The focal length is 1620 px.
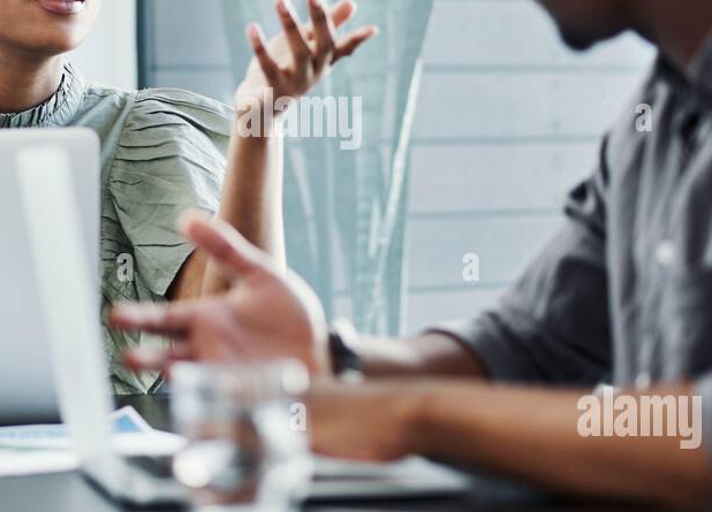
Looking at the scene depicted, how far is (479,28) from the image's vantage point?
10.1 feet

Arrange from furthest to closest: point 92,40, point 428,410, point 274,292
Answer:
point 92,40 → point 274,292 → point 428,410

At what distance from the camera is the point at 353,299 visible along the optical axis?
320 cm

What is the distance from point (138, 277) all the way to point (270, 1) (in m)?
1.22

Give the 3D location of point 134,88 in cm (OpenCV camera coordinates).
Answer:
(-49, -37, 353)

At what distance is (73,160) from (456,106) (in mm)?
1619

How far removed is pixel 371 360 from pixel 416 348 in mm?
67

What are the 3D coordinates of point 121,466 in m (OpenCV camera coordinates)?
(-0.18, 0.16, 1.22)

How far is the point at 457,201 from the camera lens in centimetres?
314

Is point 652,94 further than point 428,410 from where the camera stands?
Yes

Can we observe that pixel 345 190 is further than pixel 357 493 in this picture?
Yes

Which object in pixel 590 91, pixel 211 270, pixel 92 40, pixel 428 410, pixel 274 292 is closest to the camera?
pixel 428 410

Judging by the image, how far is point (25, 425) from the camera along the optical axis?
164cm

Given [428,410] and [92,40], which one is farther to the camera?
[92,40]

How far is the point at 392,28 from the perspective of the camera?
309 centimetres

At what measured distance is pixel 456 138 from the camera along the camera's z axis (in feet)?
10.2

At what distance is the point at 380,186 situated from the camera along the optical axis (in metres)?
3.12

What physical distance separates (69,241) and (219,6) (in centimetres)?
240

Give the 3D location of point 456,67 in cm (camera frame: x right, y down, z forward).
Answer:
(19, -36, 310)

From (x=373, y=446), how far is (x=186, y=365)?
163mm

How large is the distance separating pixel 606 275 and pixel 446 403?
51 centimetres

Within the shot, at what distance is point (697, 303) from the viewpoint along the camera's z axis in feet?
4.19

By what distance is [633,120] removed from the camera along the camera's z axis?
4.94 ft
